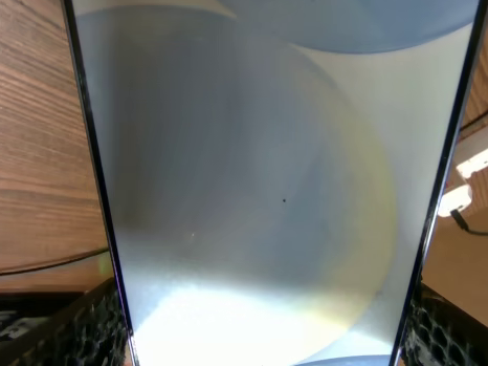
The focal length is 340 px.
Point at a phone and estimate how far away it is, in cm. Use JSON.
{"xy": [273, 97], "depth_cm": 6.7}
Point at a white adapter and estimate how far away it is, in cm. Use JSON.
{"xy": [483, 149], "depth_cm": 36.2}
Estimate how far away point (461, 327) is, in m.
0.068
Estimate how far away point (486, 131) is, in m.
0.363
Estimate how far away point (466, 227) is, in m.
0.380
